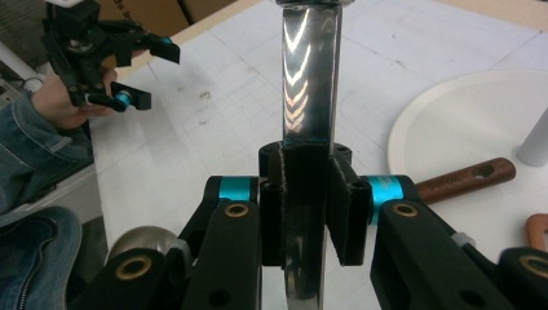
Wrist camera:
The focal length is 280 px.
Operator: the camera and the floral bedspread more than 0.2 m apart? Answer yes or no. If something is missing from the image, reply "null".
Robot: null
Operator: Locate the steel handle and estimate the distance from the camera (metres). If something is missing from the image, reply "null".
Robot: column 309, row 71, 0.08 m
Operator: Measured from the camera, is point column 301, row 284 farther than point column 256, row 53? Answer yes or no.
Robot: no
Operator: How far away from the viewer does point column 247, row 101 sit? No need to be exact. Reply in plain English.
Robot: Point column 247, row 101 sits about 0.36 m away.
